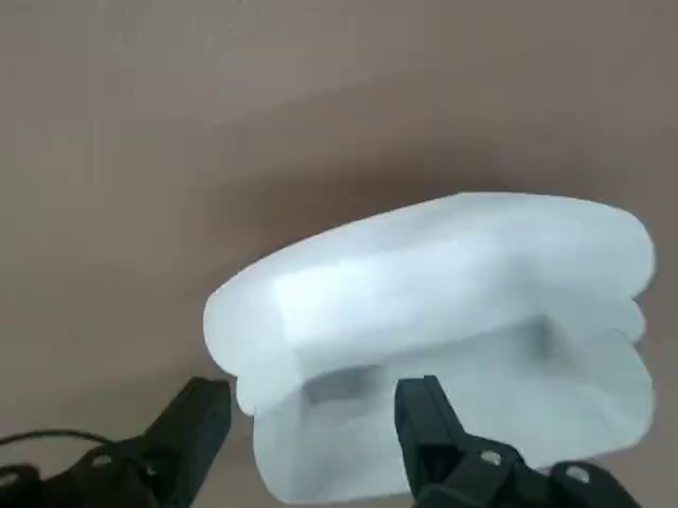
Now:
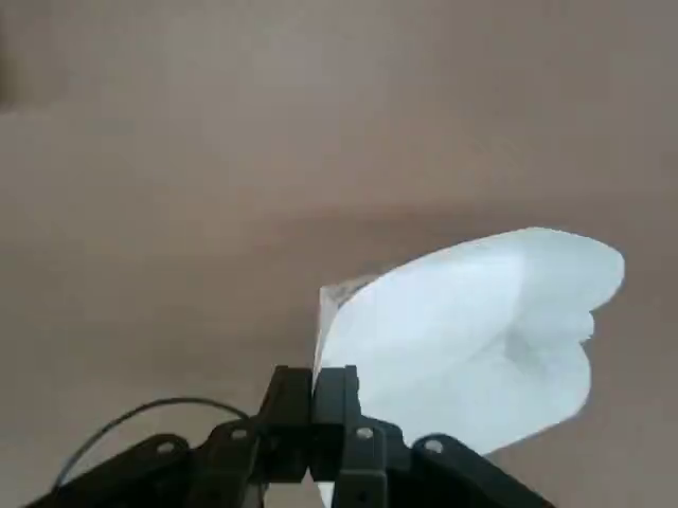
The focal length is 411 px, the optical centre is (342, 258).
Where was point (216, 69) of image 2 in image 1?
out of view
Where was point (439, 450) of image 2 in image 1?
on the gripper
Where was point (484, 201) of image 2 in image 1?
out of view
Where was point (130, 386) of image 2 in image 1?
out of view
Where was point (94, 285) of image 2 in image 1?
out of view
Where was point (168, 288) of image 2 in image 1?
out of view
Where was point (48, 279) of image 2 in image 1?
out of view
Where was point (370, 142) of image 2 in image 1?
out of view
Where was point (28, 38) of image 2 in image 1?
out of view
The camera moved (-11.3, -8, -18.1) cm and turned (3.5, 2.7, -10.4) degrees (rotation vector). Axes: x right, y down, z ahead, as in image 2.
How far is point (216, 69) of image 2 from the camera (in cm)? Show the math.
Same point in image 1: out of view, so can't triangulate
Depth by eye ≈ 28.2 cm
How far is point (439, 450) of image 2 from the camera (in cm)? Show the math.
Same point in image 1: it moves with the camera, so can't triangulate
Depth by eye ≈ 9.7 cm
